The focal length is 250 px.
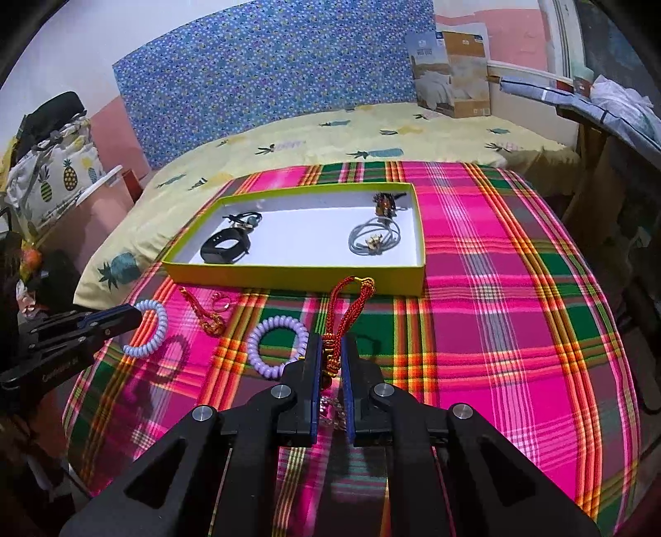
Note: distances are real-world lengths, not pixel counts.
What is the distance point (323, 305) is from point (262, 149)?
927 mm

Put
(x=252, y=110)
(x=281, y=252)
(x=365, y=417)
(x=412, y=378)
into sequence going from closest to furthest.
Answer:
(x=365, y=417) → (x=412, y=378) → (x=281, y=252) → (x=252, y=110)

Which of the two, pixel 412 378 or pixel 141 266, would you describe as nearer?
pixel 412 378

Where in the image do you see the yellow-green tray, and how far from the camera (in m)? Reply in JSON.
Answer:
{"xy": [298, 279], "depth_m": 0.215}

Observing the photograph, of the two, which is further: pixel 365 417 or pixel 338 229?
pixel 338 229

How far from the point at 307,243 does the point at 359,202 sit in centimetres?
9.2

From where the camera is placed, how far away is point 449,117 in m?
1.042

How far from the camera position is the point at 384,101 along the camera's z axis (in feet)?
4.202

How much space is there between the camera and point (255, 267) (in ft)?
0.704

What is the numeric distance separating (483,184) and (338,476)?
15.98 inches

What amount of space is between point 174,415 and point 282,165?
28.39 inches

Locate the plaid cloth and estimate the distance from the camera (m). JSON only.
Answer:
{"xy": [496, 290], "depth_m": 0.191}

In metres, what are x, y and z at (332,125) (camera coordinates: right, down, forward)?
(0.017, -0.732, 1.069)

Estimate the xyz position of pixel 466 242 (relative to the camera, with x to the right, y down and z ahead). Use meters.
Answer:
(0.147, -0.037, 0.242)

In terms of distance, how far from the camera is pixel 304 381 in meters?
0.083

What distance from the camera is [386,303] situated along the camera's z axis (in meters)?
0.206

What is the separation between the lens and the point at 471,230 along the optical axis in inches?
10.05

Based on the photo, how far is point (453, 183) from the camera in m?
0.337

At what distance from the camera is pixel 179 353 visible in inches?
7.81
